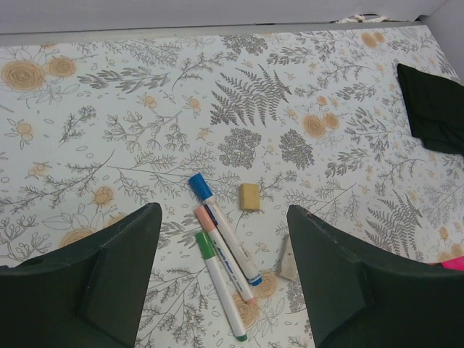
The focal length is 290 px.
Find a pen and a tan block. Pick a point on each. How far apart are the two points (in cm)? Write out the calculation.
Pen: pixel (230, 266), depth ≈ 31.6 cm
Tan block: pixel (249, 190), depth ≈ 35.2 cm
Gap across the image ≈ 8.6 cm
Depth gap = 35.2 − 31.6 = 3.6 cm
Distance = √(gap across the image² + depth gap²) = √(8.6² + 3.6²) = 9.3 cm
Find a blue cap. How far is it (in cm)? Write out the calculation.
Pixel: (199, 185)
Edge pixels: (193, 176), (206, 198)
Span in the image = √((206 − 193)² + (198 − 176)²) = 26 px
Physical span ≈ 2.9 cm
Depth = focal length × physical span ÷ span in the image = 290 × 2.9 ÷ 26 = 32.3 cm
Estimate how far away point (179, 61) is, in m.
0.392
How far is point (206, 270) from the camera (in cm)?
31.5
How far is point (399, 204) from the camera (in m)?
0.458
